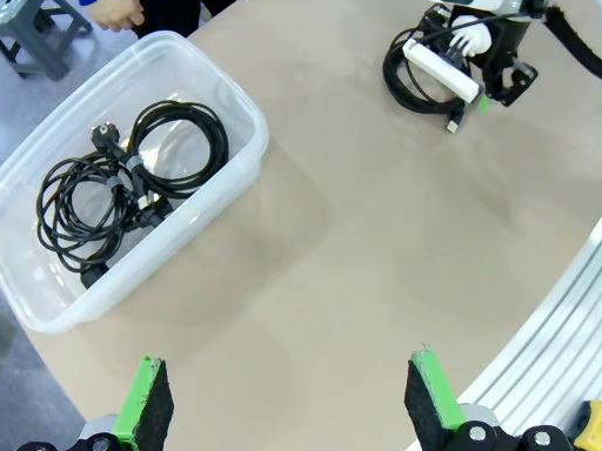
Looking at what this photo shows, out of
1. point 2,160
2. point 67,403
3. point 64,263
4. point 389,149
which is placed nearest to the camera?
point 64,263

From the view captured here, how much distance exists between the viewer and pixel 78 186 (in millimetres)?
513

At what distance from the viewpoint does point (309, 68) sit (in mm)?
553

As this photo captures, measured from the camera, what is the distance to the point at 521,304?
0.464 meters

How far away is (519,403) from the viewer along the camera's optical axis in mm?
568

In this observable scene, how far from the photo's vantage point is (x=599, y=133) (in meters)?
0.514

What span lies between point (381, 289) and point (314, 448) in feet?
0.650

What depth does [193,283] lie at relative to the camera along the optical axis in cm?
48.9

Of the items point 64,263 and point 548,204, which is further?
point 548,204

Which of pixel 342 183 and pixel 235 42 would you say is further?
pixel 235 42

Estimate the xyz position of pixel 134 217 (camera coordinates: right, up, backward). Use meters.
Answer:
(-0.193, 0.011, -0.470)

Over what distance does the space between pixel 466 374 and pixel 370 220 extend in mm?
214

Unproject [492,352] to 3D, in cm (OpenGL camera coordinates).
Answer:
(22.6, -14.7, -45.2)

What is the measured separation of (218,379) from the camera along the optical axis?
460 millimetres

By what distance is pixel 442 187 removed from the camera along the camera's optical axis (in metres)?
0.503

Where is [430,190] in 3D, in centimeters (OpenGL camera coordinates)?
(15.8, 4.3, -50.3)

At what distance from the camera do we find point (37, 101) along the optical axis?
162.3cm

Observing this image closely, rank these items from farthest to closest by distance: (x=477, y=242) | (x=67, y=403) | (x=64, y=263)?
(x=67, y=403) → (x=477, y=242) → (x=64, y=263)

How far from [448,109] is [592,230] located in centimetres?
25.4

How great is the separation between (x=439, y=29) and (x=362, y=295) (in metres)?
0.298

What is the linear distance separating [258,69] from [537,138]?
1.294 ft

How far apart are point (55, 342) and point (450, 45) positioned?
1.895 feet

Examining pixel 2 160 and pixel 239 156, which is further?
pixel 2 160
